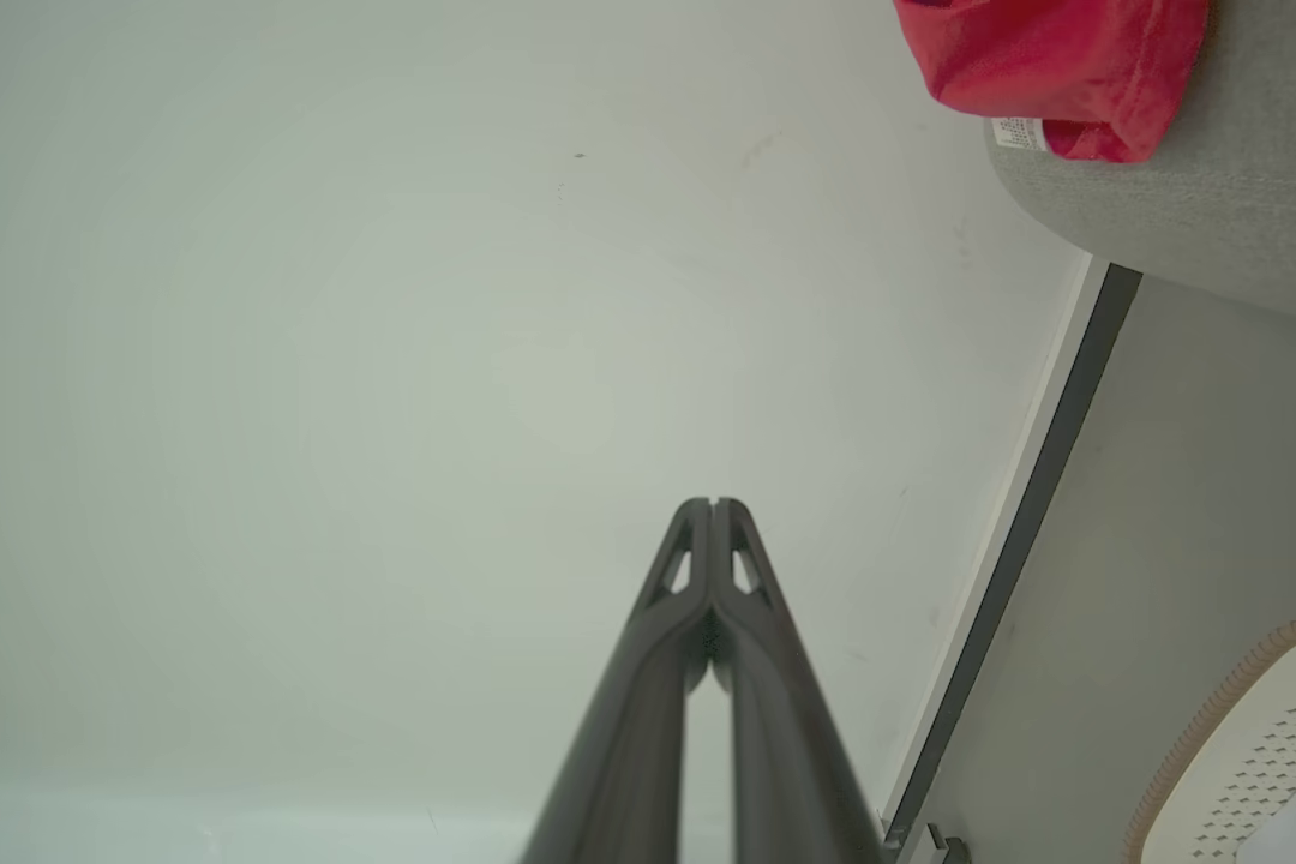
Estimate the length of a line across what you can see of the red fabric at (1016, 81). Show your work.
Physical size ≈ 8.7 cm
Endpoints: (925, 81), (1186, 81)
Apparent size = 1186 − 925 = 261 px
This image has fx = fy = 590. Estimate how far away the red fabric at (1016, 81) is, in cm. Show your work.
Depth = focal length × physical size / apparent size = 590 × 8.7 / 261 = 19.7 cm
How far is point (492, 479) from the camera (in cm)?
69.4
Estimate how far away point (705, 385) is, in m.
0.653
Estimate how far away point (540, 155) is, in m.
0.535
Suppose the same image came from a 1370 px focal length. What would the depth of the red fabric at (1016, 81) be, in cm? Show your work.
Depth = focal length × physical size / apparent size = 1370 × 8.7 / 261 = 45.7 cm
